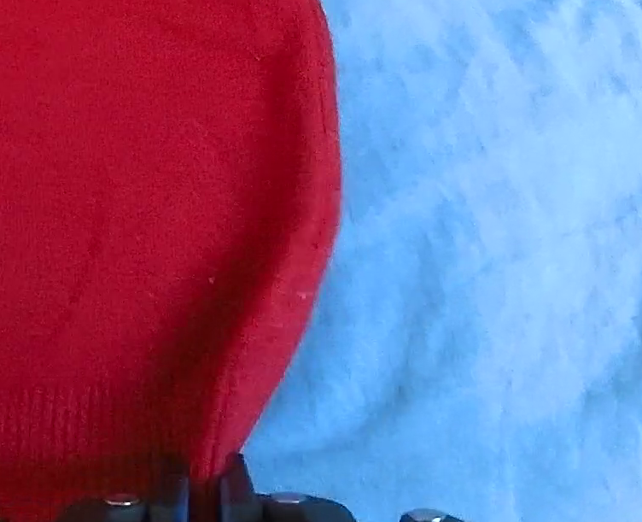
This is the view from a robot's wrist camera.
Q1. Give me the range from the camera to the spot at x=106, y=28.
A1. ~149 mm

Q2. I want to know how far the spot at x=175, y=221 is from the camera.
A2. ~148 mm

Q3. What's the distance from my viewpoint to the spot at x=82, y=407?
A3. ~138 mm

Q4. How far is the spot at x=195, y=26 from me, looking through this camera?
A4. ~154 mm

Q5. Checking: how far is the spot at x=117, y=237 from my camera right now?
A5. ~145 mm

Q6. I want to know how far the spot at x=116, y=28 is from the camera.
A6. ~149 mm

Q7. The spot at x=352, y=376 — depth?
A7. ~171 mm

